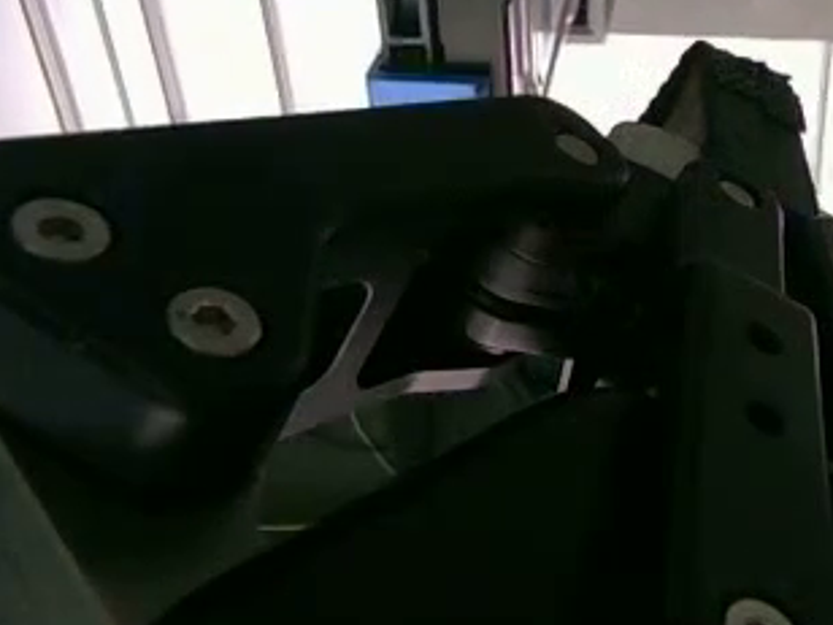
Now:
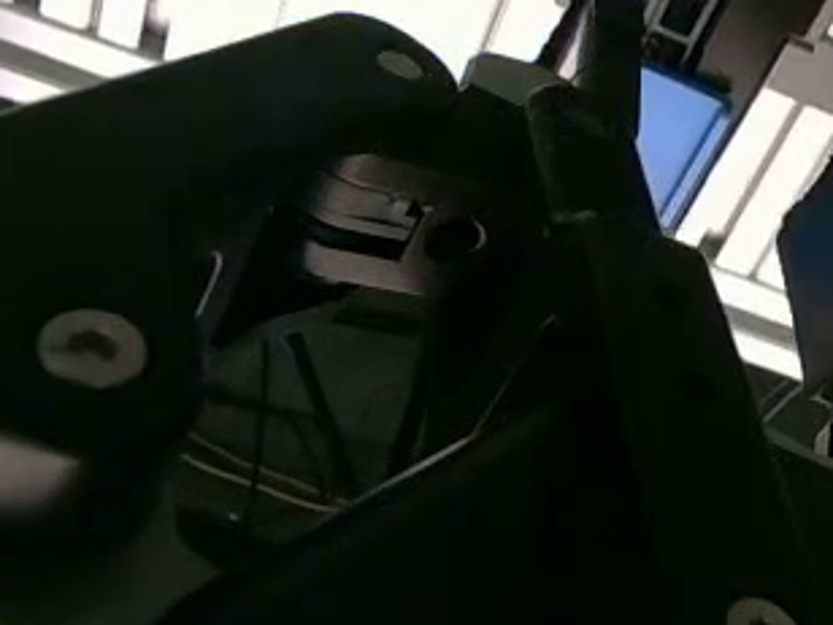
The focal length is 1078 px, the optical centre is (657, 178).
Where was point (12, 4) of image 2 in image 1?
hidden
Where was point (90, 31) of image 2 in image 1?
hidden
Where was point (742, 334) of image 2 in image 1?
hidden
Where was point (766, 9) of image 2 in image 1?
out of view
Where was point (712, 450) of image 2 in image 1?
on the gripper
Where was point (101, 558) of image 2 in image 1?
on the gripper
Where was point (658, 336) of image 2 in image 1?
on the gripper
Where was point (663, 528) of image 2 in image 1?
on the gripper
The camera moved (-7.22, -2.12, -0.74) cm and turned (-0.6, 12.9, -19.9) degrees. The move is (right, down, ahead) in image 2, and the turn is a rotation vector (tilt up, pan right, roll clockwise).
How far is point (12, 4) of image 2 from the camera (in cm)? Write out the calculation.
Same point in image 1: hidden, so can't triangulate
Depth ≈ 34.3 cm
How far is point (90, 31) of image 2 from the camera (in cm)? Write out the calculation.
Same point in image 1: hidden, so can't triangulate
Depth ≈ 34.9 cm
